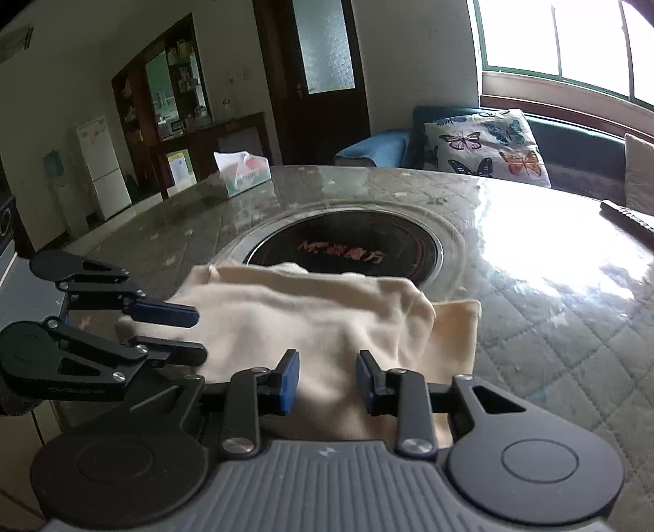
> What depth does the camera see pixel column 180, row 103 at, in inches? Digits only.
109.3
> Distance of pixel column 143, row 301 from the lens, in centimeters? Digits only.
19.7
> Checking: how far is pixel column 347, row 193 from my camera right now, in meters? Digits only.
0.513
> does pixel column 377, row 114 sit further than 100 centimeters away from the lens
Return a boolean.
true
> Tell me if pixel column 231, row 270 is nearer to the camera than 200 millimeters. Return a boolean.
false
